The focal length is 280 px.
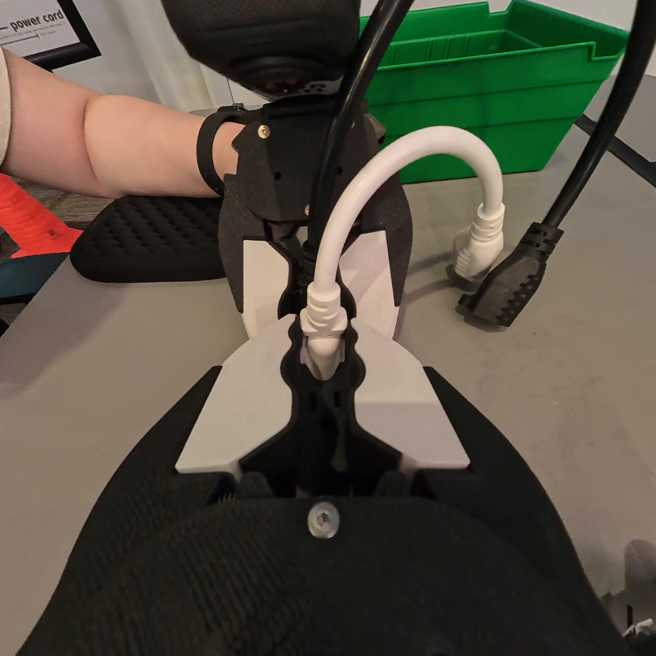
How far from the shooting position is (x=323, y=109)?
0.418 ft

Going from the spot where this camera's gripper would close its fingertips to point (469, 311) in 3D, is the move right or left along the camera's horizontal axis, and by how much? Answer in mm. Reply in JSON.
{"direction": "right", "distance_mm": 96}

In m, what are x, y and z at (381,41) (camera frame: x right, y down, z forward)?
(0.015, -0.078, 0.075)

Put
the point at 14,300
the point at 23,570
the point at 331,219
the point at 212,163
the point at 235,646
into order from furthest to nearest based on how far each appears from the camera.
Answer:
the point at 14,300 → the point at 212,163 → the point at 23,570 → the point at 331,219 → the point at 235,646

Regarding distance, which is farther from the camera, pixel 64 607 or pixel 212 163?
pixel 212 163

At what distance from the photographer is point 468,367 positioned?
176 mm

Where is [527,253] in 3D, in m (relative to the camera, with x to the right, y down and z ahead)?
(0.117, -0.044, 0.162)

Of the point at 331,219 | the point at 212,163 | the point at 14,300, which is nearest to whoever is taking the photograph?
the point at 331,219

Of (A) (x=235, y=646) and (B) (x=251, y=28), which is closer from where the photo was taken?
(A) (x=235, y=646)

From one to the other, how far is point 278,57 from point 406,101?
22.4cm

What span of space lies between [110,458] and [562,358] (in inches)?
11.11

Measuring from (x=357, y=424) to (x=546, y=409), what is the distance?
0.15 metres

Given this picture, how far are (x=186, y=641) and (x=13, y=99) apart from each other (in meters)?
0.40

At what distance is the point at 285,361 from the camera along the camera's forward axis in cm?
9.5

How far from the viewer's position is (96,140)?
264 mm

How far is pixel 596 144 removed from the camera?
128mm

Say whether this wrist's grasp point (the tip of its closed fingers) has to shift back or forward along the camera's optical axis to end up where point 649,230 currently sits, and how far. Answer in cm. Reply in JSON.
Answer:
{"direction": "forward", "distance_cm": 9.0}

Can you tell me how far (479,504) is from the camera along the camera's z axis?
56 millimetres

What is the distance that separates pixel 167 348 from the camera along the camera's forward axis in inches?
7.90

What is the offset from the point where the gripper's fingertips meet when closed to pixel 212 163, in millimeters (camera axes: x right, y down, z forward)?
(-93, -128, 79)

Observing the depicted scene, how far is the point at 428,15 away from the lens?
0.33 m

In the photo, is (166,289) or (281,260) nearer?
(281,260)

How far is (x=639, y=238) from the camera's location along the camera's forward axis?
9.07 inches

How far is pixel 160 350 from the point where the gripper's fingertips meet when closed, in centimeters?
13.5

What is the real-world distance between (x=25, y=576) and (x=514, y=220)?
15.92 inches

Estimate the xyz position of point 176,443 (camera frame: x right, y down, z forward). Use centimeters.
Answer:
(-3.7, 2.9, 6.8)

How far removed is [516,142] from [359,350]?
0.31 m
